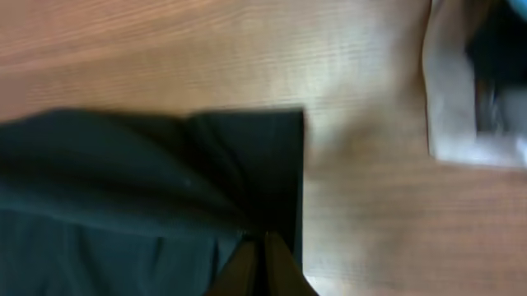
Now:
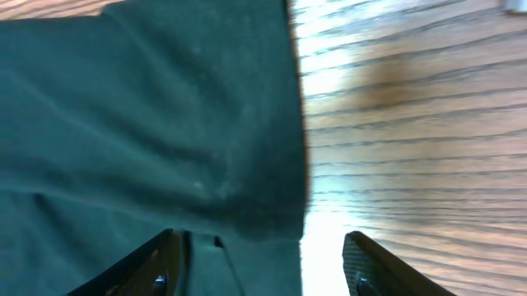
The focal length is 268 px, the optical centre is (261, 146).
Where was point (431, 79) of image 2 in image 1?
[391, 192]
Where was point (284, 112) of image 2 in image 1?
[295, 204]
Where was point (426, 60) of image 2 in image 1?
[388, 180]
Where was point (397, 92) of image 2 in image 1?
[371, 198]
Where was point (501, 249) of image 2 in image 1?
out of view
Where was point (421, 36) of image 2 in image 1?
[383, 166]
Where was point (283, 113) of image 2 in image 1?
[294, 205]
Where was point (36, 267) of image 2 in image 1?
out of view
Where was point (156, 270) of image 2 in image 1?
on the gripper
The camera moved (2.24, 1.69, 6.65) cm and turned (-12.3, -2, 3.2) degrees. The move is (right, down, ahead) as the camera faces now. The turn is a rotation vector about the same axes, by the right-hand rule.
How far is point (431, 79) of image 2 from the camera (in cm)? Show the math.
Same point in image 1: (391, 192)
Lens distortion: small
With the camera's turn undone = (391, 192) rotated by (12.3, 2, -3.2) degrees = (402, 127)
Shift in y = 127 - 79 = 48 px
Pixels from centre = 127 - 146 = -19 px
Depth = (focal length * move down - pixels from centre * move ahead) / shift = (268 * 1.69 - (-19) * 6.65) / 48 = (452.92 - (-126.35)) / 48 = 579.27 / 48 = 12.1 cm
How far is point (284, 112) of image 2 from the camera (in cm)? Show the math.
Same point in image 1: (295, 204)
Lens distortion: small
With the camera's turn undone = (295, 204) rotated by (12.3, 2, -3.2) degrees = (305, 144)
Shift in y = 144 - 112 = 32 px
Pixels from centre = 144 - 146 = -2 px
Depth = (focal length * move down - pixels from centre * move ahead) / shift = (268 * 1.69 - (-2) * 6.65) / 32 = (452.92 - (-13.3)) / 32 = 466.22 / 32 = 14.6 cm
